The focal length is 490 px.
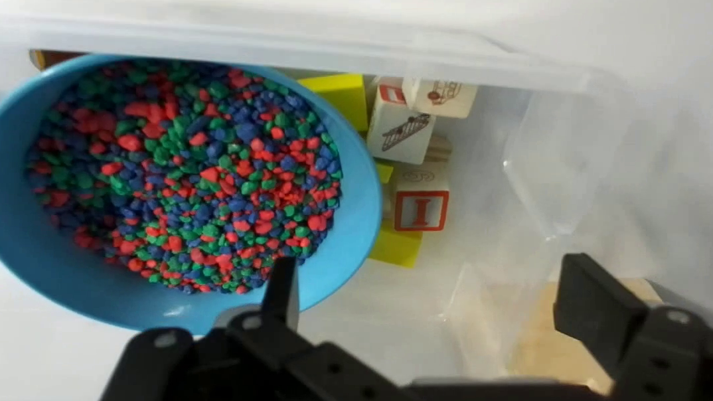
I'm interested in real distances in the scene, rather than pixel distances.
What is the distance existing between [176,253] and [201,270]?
0.022m

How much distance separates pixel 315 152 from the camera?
0.241 metres

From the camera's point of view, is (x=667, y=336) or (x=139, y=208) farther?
(x=139, y=208)

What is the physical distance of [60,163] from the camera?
0.216m

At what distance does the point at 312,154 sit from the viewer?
24.0 centimetres

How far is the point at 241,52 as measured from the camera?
0.481 feet

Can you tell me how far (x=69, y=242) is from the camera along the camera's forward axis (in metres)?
0.249

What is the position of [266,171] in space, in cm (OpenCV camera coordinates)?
(-4.4, -1.4, 23.6)

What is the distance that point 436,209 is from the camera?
1.027 ft

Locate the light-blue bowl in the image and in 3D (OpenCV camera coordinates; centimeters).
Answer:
(352,249), at (-0.3, 2.7, 26.0)

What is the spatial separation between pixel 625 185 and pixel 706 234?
9.6cm

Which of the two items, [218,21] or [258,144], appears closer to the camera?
[258,144]

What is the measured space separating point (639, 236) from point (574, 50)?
0.576ft

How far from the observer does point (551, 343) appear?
37.4 cm

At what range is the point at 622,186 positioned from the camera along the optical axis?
13.59 inches

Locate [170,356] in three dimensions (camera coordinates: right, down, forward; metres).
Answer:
(-0.039, 0.032, 0.099)

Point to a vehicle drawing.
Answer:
[444, 98]

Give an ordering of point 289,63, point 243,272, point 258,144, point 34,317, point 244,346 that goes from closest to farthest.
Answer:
point 244,346, point 289,63, point 258,144, point 243,272, point 34,317

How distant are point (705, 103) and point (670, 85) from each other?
31 mm
